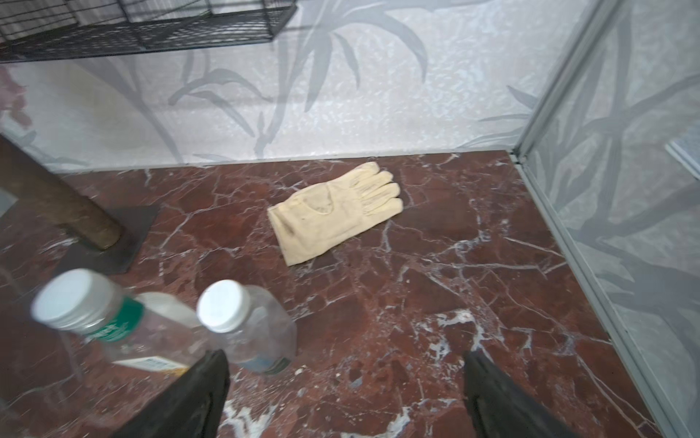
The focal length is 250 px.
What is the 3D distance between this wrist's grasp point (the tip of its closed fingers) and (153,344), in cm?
24.2

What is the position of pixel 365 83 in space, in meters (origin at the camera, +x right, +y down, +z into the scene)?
(0.046, -0.247, 0.474)

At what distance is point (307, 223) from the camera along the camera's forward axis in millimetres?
453

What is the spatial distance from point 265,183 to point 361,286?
0.298 metres

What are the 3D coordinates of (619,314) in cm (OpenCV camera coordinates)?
(42.2, 13.2, 37.3)

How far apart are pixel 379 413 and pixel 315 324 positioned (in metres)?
0.129

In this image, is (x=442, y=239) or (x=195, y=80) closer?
(x=442, y=239)

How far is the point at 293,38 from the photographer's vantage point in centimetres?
42.3

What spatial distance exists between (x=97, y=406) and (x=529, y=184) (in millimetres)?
767

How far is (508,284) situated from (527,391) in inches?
5.07

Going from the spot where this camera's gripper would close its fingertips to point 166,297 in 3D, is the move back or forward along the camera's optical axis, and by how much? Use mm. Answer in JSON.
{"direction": "forward", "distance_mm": 167}

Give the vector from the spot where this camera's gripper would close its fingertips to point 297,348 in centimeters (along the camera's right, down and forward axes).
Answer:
(-6.3, 11.4, 24.8)

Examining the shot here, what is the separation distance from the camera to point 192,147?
586 mm

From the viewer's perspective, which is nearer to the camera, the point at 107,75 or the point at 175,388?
the point at 175,388

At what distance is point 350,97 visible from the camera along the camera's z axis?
495mm

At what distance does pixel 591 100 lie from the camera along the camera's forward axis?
407 millimetres

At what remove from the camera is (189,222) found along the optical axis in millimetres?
486

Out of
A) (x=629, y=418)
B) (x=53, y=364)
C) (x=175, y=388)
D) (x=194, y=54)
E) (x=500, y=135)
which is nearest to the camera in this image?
(x=175, y=388)

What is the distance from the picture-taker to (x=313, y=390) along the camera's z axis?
0.313 meters

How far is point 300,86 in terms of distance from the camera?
0.482 meters

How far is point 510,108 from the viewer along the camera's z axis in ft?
1.645

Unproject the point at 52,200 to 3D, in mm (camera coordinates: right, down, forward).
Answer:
(-437, -29, 371)

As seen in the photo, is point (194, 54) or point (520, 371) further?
point (194, 54)

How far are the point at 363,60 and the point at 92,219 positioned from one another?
0.541 metres

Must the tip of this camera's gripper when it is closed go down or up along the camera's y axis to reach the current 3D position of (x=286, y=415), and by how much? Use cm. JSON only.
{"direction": "down", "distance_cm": 17.1}

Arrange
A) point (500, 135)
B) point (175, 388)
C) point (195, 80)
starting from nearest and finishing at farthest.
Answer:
point (175, 388), point (195, 80), point (500, 135)

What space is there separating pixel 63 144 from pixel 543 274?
1021 mm
